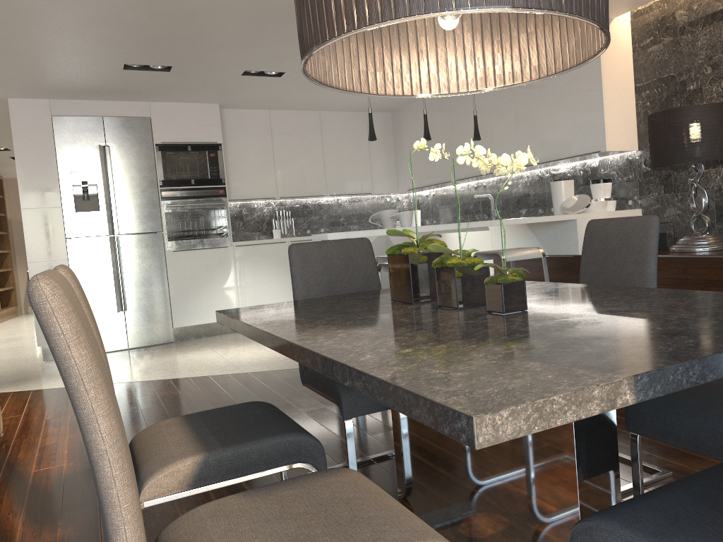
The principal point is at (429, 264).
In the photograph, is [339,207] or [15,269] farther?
[15,269]

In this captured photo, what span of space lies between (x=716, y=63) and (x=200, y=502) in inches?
165

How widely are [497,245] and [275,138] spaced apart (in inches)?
126

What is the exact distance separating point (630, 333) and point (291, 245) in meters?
1.70

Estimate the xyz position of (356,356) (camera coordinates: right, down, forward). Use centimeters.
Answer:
(-13, 17, 113)

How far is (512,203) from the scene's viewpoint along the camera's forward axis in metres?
6.49

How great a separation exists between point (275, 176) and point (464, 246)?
259 cm

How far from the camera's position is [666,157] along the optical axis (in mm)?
4034

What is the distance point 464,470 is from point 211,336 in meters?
5.63

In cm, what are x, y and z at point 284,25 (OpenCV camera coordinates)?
(-103, -170, 441)

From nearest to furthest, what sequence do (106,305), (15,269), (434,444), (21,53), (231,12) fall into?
(434,444), (231,12), (21,53), (106,305), (15,269)

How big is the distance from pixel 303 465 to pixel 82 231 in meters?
5.51

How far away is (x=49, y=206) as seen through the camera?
19.5ft

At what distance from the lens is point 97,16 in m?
3.98

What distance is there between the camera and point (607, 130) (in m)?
4.85

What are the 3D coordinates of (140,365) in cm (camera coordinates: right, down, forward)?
(-250, 87, 537)

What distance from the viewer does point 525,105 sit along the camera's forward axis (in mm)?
5639

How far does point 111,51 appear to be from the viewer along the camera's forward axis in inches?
184

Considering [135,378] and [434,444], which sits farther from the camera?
[135,378]

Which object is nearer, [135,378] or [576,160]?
[135,378]

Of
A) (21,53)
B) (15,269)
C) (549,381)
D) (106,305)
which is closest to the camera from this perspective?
(549,381)

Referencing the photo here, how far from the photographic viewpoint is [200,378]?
463 cm

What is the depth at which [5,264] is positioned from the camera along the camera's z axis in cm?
1096
